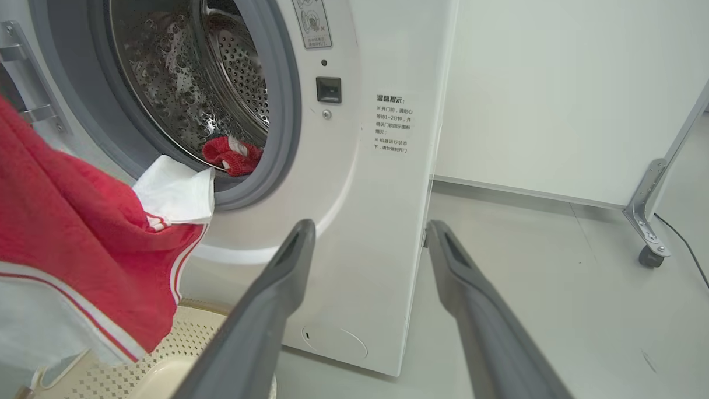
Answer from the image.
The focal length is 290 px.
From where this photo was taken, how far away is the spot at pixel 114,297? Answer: Roughly 0.237 metres.
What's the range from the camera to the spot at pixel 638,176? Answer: Roughly 0.699 metres.
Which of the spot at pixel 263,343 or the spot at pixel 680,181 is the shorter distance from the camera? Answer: The spot at pixel 263,343.
